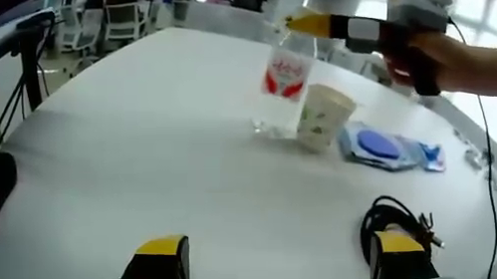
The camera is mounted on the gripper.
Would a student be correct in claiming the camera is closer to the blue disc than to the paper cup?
no
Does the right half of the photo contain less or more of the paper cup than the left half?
more
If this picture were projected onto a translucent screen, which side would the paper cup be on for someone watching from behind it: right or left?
left
